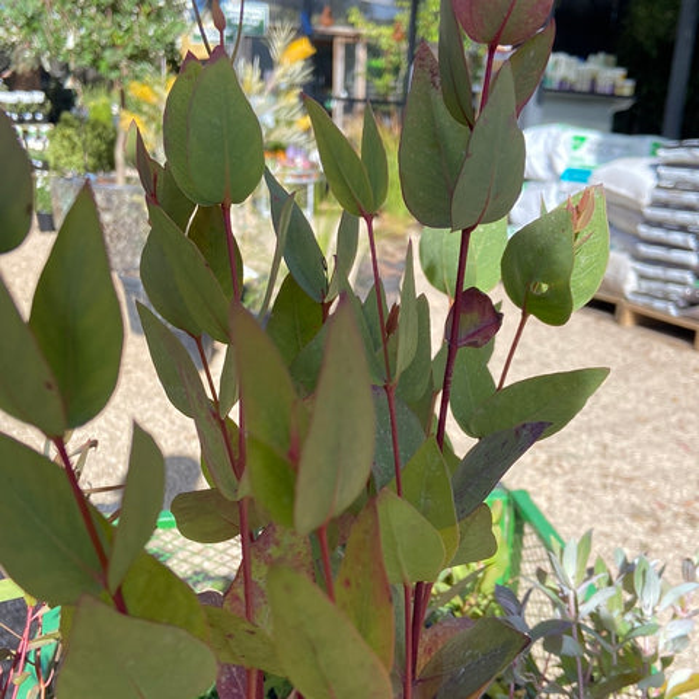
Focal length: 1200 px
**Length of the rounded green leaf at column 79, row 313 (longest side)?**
0.077 m

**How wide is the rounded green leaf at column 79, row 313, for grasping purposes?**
0.030 m

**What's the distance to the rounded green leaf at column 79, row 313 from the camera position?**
0.394 m

